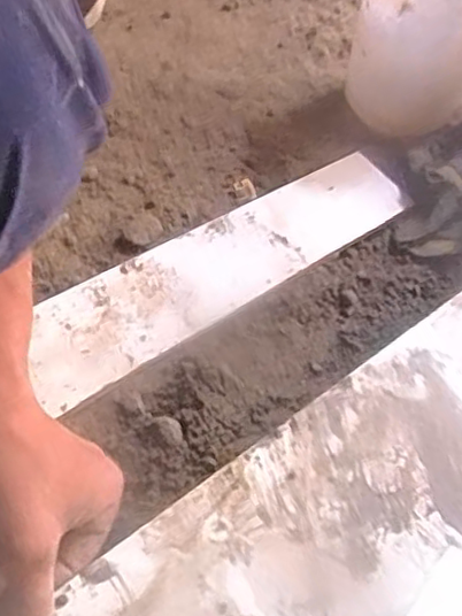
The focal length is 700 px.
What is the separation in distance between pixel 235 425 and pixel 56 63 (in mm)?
342

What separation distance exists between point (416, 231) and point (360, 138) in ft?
0.401

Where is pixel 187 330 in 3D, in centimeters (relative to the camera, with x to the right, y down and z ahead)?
(-3.2, 1.4, 51.1)

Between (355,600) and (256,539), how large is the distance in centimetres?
5.8

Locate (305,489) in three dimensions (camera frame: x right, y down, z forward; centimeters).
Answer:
(4.2, 10.2, 43.1)

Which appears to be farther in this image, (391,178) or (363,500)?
(391,178)

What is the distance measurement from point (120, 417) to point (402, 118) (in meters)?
0.386

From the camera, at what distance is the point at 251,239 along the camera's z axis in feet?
1.857

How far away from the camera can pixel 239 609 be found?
38.9cm

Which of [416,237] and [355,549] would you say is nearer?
[355,549]

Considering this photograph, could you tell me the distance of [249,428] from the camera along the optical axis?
478 millimetres

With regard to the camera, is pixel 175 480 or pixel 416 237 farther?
pixel 416 237

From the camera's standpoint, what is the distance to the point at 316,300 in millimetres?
551

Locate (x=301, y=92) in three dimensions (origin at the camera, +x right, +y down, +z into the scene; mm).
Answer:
(74, -224, 703)

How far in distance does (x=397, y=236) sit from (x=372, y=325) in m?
0.097

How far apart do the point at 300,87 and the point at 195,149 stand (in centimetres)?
14.7

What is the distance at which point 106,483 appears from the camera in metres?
0.387

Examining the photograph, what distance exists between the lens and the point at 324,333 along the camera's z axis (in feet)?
1.746

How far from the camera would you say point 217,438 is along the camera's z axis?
471mm

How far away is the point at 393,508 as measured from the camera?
43.3cm

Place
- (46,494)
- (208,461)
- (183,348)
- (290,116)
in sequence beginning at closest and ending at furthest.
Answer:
(46,494) < (208,461) < (183,348) < (290,116)

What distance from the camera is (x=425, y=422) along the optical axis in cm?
46.5

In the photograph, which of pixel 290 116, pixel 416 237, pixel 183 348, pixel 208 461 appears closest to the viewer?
pixel 208 461
